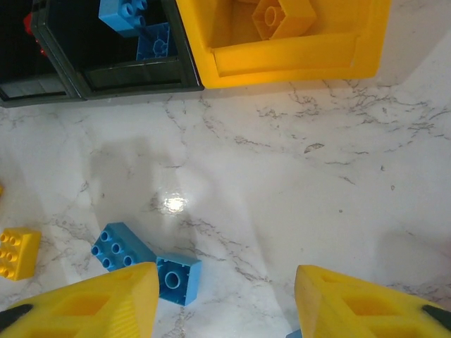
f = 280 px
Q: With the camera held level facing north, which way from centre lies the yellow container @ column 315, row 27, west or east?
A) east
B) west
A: A
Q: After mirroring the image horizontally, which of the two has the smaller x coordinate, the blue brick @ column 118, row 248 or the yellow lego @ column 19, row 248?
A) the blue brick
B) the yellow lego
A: A
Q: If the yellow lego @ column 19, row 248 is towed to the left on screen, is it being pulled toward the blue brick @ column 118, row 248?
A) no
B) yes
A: A
